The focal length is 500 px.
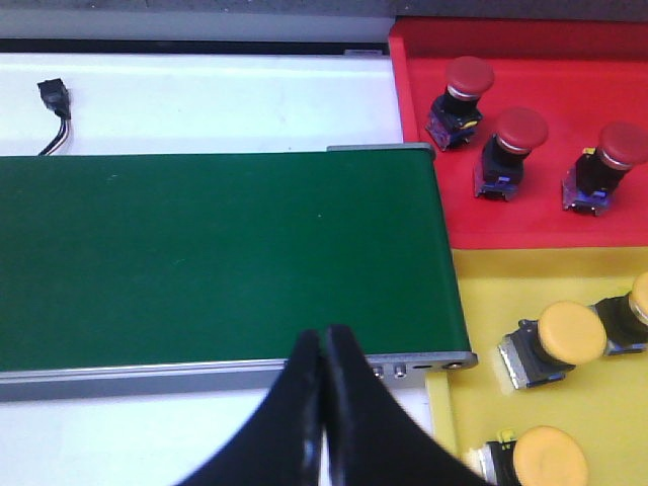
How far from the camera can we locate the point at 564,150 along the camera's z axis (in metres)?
0.453

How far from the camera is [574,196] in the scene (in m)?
0.406

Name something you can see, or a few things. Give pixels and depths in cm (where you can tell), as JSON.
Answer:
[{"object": "little black cable plug", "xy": [55, 96]}, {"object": "yellow tray", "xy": [506, 314], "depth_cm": 37.5}, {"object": "red tray", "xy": [527, 218], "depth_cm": 41.7}]

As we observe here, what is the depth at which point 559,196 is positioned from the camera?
427 millimetres

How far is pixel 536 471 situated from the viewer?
0.255 m

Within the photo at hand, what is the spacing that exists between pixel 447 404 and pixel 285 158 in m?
0.196

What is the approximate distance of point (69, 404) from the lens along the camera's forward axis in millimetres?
338

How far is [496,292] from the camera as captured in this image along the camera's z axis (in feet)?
1.258

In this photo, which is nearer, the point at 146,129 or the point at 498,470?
the point at 498,470

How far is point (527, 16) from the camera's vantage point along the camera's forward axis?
461 millimetres

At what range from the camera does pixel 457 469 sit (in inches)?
2.49

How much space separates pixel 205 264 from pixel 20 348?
0.111 metres

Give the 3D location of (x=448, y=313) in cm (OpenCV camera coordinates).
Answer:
(7.7, 5.0, 30.4)

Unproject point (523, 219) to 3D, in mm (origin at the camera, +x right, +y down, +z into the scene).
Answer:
(169, -10, 416)

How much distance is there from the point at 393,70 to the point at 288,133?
0.369 ft

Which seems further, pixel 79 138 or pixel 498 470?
pixel 79 138

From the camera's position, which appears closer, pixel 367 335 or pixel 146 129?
pixel 367 335

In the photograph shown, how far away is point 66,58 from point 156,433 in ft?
1.217
